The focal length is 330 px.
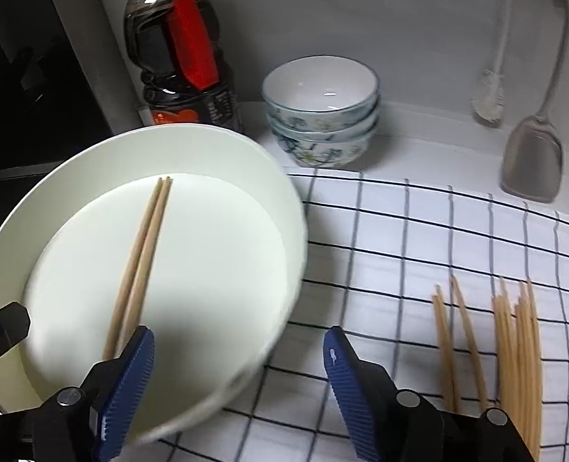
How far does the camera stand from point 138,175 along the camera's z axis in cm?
32.2

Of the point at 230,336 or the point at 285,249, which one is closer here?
the point at 230,336

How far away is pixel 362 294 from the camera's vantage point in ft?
0.847

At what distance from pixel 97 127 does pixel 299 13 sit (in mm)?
289

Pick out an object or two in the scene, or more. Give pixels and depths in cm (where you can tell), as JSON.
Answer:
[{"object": "white plate", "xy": [27, 226], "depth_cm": 25.5}, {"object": "dark sauce bottle", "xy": [185, 52], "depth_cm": 26.5}, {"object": "spatula", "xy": [532, 163]}, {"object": "checked cloth", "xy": [395, 268], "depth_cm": 27.1}, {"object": "brush", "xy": [488, 95], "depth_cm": 31.0}]

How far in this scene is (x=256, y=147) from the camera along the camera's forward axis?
0.834ft

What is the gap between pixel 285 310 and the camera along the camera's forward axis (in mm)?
167

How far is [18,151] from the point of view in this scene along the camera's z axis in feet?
1.306

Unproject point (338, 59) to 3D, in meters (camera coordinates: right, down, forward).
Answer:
(0.064, -0.188, 0.318)

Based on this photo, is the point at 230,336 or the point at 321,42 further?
the point at 321,42

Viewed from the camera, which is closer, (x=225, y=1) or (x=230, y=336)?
(x=230, y=336)

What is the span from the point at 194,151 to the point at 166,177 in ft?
0.150

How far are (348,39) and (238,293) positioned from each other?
301 millimetres

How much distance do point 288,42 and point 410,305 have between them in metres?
0.307

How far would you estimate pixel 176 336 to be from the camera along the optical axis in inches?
8.56

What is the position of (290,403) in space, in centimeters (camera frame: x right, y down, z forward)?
(0.7, 12.1, 20.5)

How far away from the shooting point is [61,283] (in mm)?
249

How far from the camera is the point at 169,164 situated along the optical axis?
0.318m
